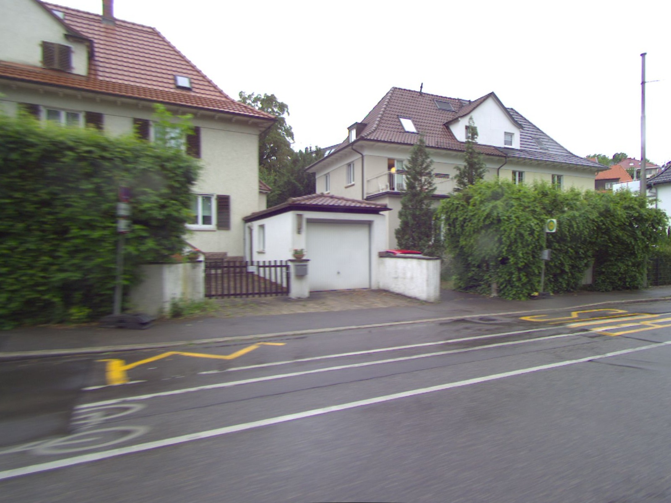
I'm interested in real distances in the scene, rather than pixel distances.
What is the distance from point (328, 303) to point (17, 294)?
648 centimetres

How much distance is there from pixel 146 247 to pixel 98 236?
0.82 m

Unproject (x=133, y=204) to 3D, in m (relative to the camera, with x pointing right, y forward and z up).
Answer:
(-3.81, 8.09, 0.86)

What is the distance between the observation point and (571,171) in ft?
93.5

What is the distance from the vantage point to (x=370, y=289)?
45.3ft

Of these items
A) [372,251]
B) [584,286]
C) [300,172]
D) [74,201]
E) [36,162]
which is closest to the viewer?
[36,162]

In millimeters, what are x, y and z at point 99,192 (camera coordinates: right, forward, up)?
(-4325, 7868, 1051)

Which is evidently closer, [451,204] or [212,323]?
[212,323]

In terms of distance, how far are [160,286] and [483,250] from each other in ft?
32.2

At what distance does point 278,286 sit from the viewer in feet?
47.1

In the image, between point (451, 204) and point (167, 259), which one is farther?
point (451, 204)

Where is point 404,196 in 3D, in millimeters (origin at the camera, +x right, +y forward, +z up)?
(3114, 18447, 2382)

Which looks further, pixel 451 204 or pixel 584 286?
pixel 584 286

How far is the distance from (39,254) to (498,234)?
38.0 feet

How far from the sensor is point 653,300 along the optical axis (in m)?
12.8

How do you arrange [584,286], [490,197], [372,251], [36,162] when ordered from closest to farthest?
1. [36,162]
2. [490,197]
3. [372,251]
4. [584,286]

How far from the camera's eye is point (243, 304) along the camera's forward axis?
35.6ft

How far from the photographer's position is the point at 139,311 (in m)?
8.58

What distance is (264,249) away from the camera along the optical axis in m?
16.1

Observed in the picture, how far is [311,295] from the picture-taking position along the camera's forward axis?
12.6 metres

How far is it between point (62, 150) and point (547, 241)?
13611 mm

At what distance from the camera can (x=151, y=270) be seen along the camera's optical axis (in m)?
8.74

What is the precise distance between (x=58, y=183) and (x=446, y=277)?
1460cm
